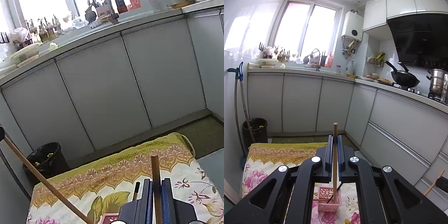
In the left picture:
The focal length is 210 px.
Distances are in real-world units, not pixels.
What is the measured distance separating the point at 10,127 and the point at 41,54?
1.807 ft

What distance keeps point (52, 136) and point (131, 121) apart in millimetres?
514

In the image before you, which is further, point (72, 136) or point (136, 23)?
point (72, 136)

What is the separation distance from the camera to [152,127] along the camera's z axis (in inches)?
53.05

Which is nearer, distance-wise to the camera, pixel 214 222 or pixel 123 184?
pixel 214 222

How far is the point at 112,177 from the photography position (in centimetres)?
67.0

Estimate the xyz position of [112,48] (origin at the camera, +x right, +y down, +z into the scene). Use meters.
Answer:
(-0.004, -0.360, 1.162)

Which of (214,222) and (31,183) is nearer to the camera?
(214,222)

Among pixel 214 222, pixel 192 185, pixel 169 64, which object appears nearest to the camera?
pixel 214 222

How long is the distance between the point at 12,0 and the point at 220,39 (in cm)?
175.1

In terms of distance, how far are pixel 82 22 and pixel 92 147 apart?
104.7 cm

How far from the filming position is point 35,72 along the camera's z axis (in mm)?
1170

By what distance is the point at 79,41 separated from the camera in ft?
3.680

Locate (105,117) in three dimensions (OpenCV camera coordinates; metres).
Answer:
(-0.042, 0.035, 1.294)

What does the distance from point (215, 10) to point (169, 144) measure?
635mm

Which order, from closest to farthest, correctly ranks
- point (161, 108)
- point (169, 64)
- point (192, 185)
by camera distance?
point (192, 185), point (169, 64), point (161, 108)

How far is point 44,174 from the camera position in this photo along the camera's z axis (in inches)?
40.04

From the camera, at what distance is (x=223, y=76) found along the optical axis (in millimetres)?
948

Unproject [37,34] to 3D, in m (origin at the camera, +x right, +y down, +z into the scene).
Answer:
(-0.649, -0.654, 1.627)

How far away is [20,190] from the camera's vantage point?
3.237 feet

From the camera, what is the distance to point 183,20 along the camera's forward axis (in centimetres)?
112.4

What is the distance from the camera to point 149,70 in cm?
121.9

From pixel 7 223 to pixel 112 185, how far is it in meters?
0.550
